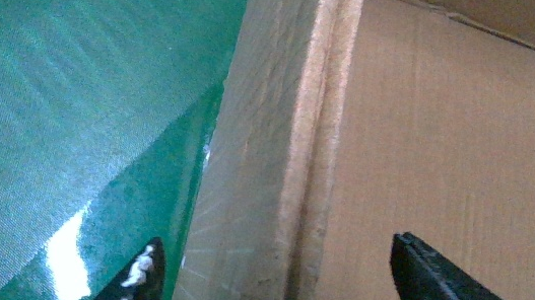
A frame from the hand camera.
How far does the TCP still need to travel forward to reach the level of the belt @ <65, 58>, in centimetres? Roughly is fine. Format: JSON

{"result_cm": 19}

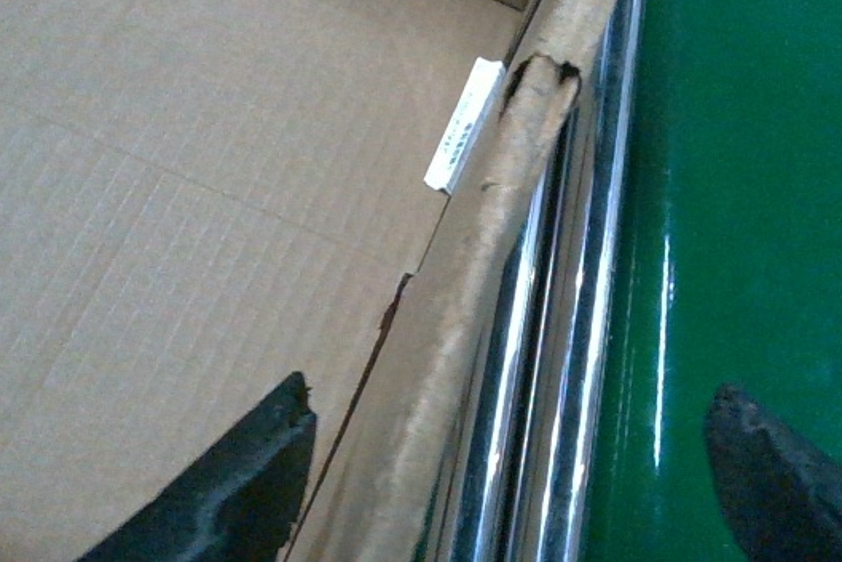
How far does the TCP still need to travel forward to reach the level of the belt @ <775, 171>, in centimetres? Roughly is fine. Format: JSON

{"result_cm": 24}

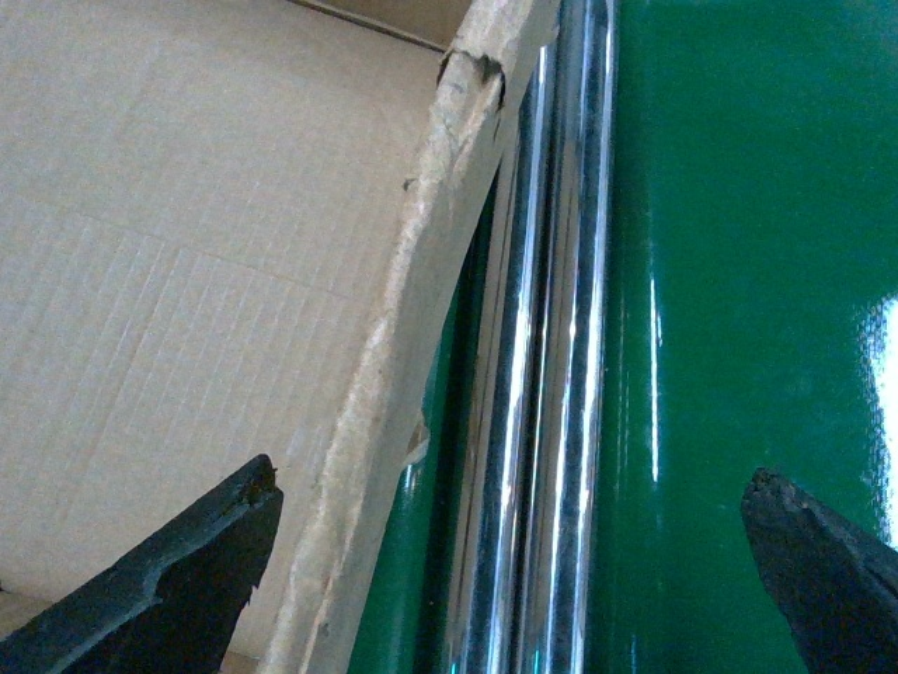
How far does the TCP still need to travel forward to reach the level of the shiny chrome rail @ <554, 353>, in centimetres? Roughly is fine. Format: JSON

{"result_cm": 17}

